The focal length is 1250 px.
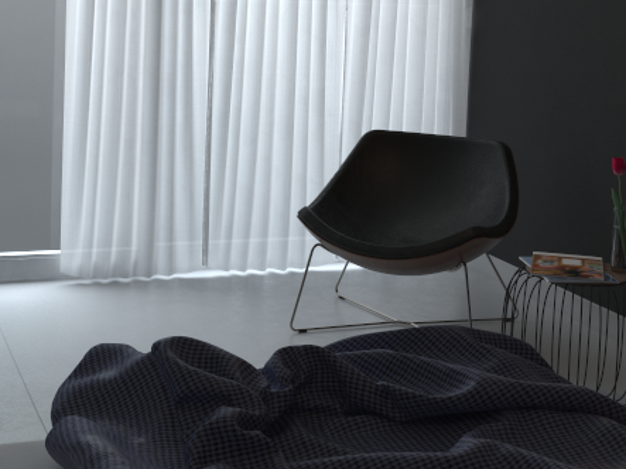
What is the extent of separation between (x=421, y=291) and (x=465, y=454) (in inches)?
130

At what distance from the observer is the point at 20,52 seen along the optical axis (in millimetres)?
5062

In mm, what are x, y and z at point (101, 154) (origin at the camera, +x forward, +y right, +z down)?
(5178, -877, -331)

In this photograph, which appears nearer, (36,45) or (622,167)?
(622,167)

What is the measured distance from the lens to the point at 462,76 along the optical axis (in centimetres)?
566

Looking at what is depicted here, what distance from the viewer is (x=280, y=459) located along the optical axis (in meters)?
2.04

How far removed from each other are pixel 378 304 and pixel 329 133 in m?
0.85

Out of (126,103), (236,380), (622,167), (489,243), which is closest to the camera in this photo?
(236,380)

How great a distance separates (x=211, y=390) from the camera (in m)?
2.14

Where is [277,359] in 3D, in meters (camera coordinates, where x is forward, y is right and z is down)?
(2.27, -0.06, 0.22)

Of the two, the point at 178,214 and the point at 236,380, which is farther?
the point at 178,214

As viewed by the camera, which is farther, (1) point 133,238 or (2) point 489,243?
(1) point 133,238

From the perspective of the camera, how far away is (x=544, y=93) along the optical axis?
509 cm

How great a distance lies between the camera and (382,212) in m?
4.94

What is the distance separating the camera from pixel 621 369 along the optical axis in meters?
4.39

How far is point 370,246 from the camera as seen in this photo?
4.41m

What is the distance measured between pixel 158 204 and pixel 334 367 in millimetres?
3134

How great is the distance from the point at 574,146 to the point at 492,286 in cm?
83

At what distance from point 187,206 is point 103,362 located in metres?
2.97

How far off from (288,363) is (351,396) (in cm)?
13

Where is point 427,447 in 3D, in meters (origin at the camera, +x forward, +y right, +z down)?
(2.16, 0.19, 0.35)

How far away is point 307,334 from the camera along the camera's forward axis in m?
4.65

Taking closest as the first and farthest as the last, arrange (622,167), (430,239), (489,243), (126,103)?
(622,167) → (489,243) → (430,239) → (126,103)
